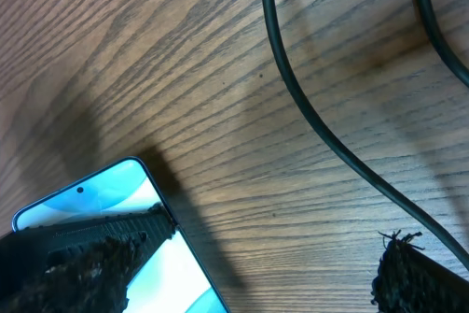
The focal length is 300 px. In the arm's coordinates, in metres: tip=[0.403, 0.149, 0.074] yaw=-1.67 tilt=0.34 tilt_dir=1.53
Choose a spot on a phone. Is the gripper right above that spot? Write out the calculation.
Phone: pixel (172, 286)
Where the gripper would land: (309, 147)
Error right in the picture ≈ -0.075 m
Error up in the picture ≈ -0.095 m
Picture right, in the arm's axes = (cos(yaw), sin(yaw)) = (cos(-1.67), sin(-1.67)) = (-0.099, -0.995)
Picture up, in the arm's axes = (-sin(yaw), cos(yaw)) = (0.995, -0.099)
Move = error right × picture right + error up × picture up = -0.075 × (-0.099, -0.995) + (-0.095) × (0.995, -0.099) = (-0.087, 0.084) m
Target = tip + move = (0.403, 0.149) + (-0.087, 0.084) = (0.316, 0.233) m
Distance to move = √((-0.087)² + 0.084²) = 0.121 m
Lined up (within 0.02 m)? 0.121 ≥ 0.02, so no
